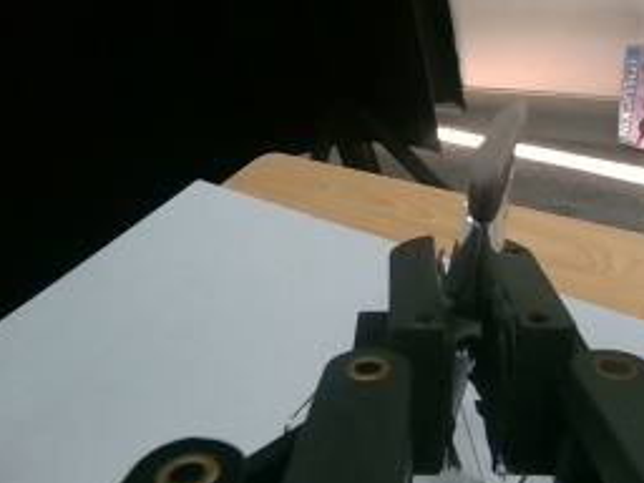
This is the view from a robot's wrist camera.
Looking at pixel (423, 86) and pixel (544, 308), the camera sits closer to pixel (544, 308).
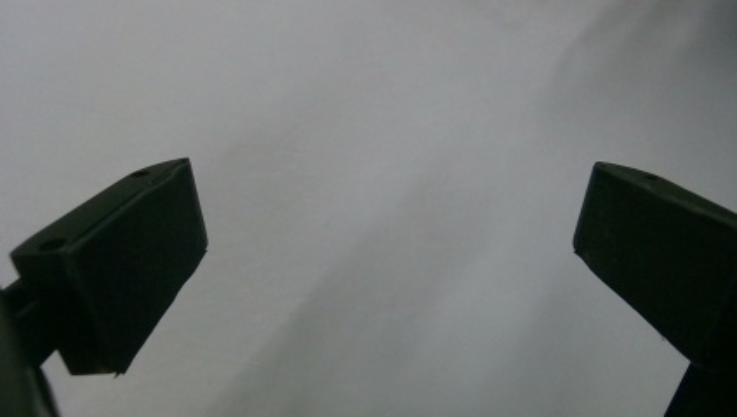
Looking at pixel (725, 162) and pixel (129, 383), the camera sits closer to pixel (129, 383).
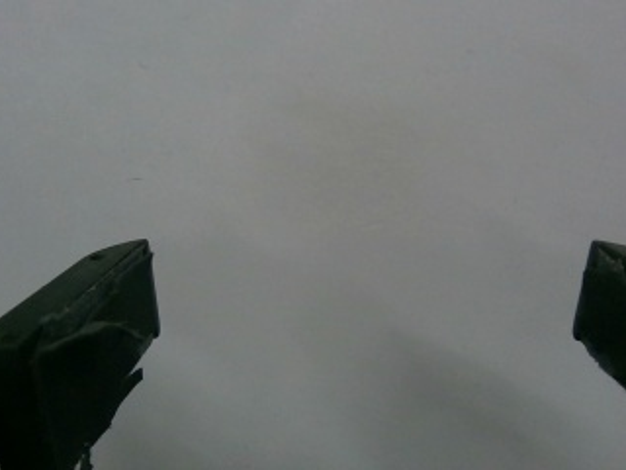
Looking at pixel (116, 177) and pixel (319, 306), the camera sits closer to pixel (319, 306).
